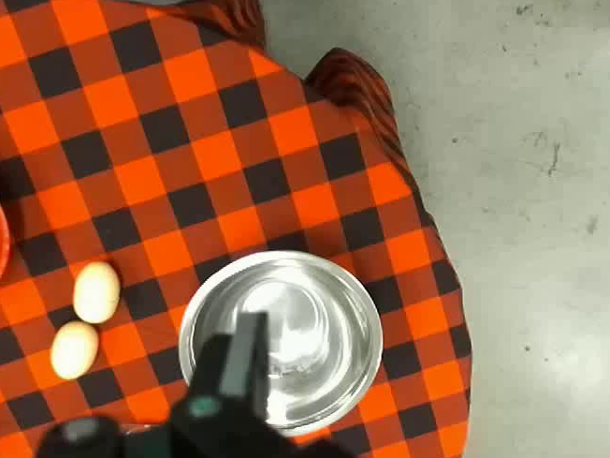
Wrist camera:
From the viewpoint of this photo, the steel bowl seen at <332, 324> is 69.6 cm away.
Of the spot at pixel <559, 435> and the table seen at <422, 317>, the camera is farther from the spot at pixel <559, 435>.
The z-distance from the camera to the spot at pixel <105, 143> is 68.2 cm.
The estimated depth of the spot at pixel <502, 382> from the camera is 156.5 cm.
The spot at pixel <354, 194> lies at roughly 71.0 cm from the camera.
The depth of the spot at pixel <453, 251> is 147.9 cm.
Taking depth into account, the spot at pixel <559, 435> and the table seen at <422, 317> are 106.9 cm apart.
